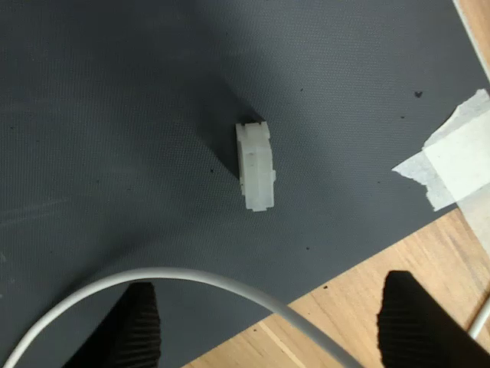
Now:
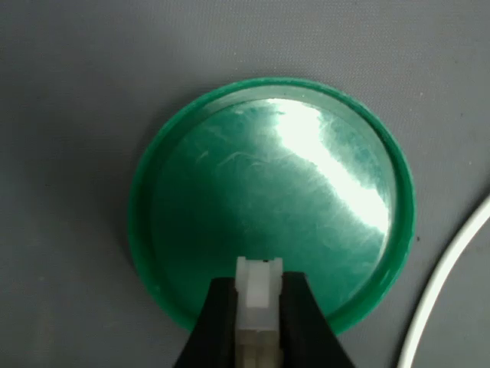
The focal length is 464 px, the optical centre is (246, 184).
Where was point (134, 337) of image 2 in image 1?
out of view
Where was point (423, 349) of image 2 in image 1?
out of view
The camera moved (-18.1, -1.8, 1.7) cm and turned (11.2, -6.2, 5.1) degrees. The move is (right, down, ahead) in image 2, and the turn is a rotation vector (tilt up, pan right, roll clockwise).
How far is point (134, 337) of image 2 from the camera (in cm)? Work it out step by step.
Match in image 1: out of view, so can't triangulate
Estimated depth ~ 15.5 cm
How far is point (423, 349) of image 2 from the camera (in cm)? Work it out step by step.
Match in image 1: out of view, so can't triangulate
Estimated depth ~ 15.7 cm
